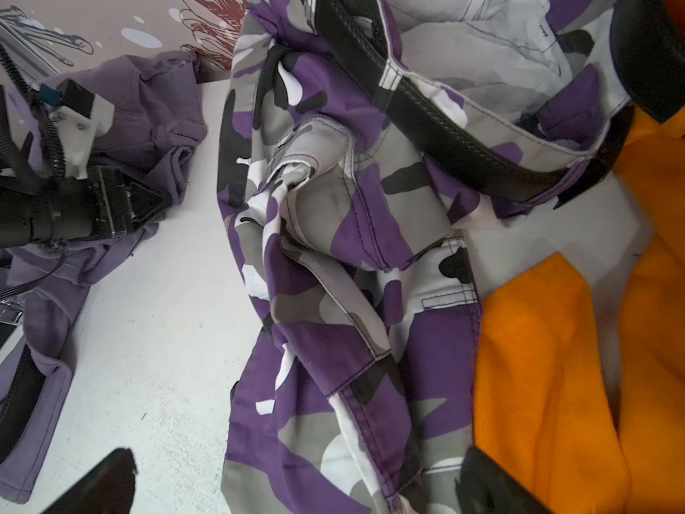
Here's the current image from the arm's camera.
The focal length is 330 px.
* **Euclidean distance to the black leather belt @ 664,69 from fingertips (centimeters):** 25.7
